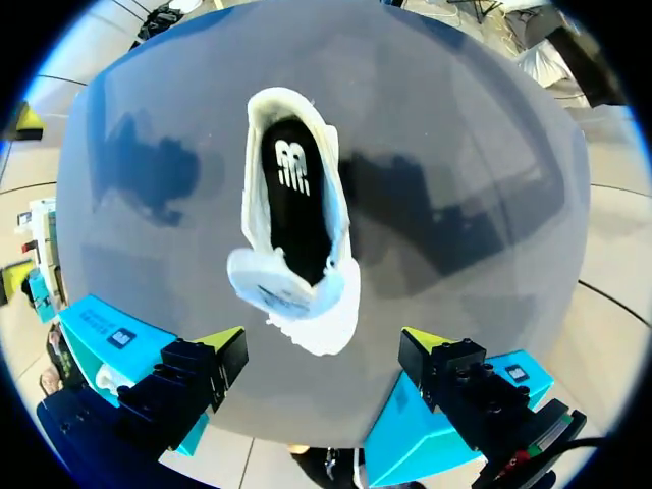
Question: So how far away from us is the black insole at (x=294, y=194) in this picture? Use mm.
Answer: Roughly 216 millimeters.

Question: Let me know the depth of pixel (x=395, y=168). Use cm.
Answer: Roughly 24.3 centimeters.

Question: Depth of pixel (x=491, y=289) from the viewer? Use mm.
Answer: Roughly 277 millimeters.

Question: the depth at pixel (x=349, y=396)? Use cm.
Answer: Roughly 32.6 centimeters.

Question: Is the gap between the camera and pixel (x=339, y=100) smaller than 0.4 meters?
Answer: Yes.

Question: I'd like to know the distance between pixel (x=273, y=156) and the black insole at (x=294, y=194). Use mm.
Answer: Roughly 46 millimeters.

